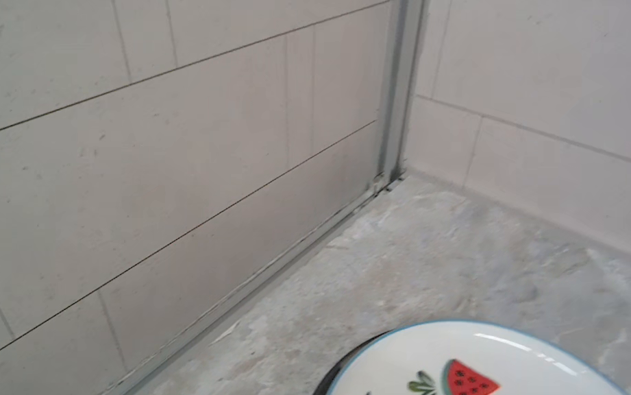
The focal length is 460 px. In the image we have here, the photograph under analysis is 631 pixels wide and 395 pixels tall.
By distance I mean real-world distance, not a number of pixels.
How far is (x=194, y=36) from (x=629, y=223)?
0.434 meters

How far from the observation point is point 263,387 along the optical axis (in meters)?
0.307

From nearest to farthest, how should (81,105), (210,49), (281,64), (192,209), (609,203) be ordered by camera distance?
(81,105) < (210,49) < (192,209) < (281,64) < (609,203)

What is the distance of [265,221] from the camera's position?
453 mm

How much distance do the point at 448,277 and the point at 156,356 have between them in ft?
0.840

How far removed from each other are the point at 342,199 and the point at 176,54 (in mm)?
290

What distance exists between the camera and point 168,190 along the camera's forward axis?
0.347m

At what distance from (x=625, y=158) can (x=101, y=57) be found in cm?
45.2

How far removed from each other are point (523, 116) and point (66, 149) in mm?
424

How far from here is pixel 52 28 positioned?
25.2 cm

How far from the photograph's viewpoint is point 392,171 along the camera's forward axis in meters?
0.592

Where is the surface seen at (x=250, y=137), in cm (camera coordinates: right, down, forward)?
(-5.8, -4.6, 40.2)

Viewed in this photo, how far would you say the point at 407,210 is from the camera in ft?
1.604

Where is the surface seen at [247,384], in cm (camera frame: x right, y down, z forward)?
(-4.8, 12.4, 30.9)

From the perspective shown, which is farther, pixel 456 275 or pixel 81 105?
pixel 456 275

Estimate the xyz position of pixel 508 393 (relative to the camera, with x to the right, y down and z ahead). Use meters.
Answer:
(0.124, 0.120, 0.291)

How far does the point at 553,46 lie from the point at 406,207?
192 millimetres

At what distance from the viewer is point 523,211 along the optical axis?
523mm

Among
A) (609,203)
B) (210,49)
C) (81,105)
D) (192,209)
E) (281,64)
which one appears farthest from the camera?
(609,203)

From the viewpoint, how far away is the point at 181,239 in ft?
1.221

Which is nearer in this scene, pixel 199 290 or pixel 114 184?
pixel 114 184

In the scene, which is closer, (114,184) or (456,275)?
(114,184)

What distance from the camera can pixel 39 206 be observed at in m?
0.272
